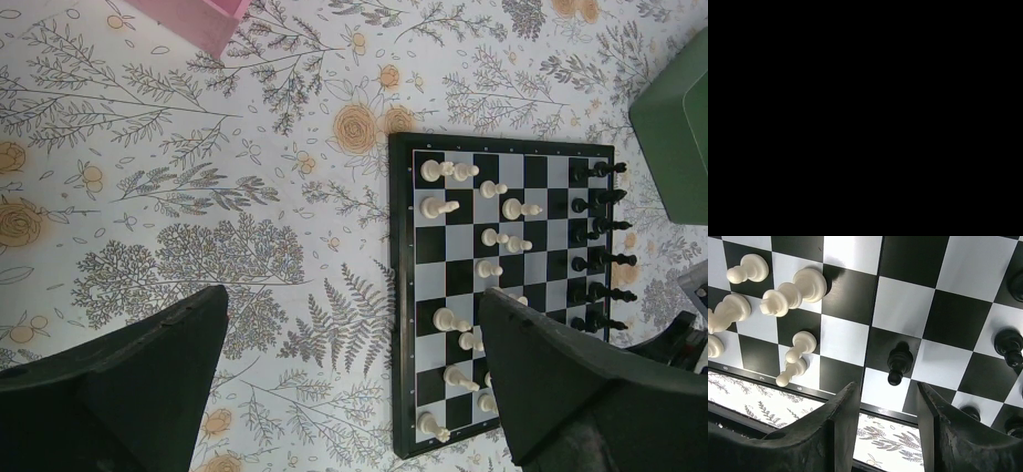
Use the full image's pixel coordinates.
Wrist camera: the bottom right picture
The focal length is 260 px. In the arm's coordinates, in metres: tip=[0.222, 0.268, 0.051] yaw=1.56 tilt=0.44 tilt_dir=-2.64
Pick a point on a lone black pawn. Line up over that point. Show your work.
Lone black pawn: at (900, 363)
Where the gripper would land: (887, 385)
Offset right in the picture ≈ 0.004 m
Offset up in the picture ≈ 0.007 m
Picture right, in the arm's axes = (cos(yaw), sin(yaw)) = (cos(1.56), sin(1.56)) = (0.011, 1.000)
Picture up, in the arm's axes = (-sin(yaw), cos(yaw)) = (-1.000, 0.011)
Move = offset right · picture right + offset up · picture up = 0.004 · (0.011, 1.000) + 0.007 · (-1.000, 0.011) = (-0.007, 0.004) m
Goal = tip + move = (0.222, 0.268) + (-0.007, 0.004) = (0.215, 0.272) m
Length of the move = √((-0.007)² + 0.004²) = 0.008 m
Lined up already (within 0.02 m)? 0.008 < 0.02, so yes
